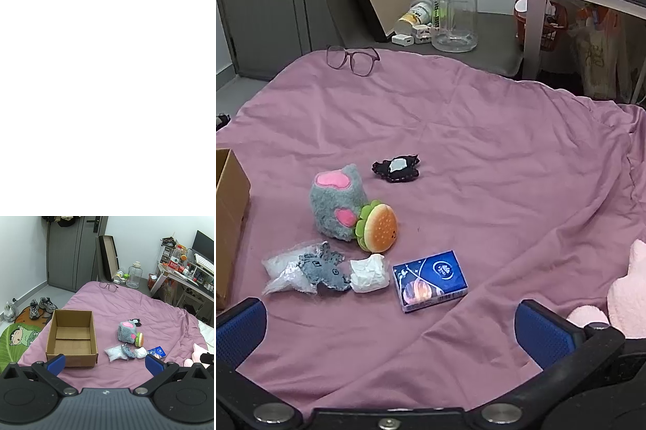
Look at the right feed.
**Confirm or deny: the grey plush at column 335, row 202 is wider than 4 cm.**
yes

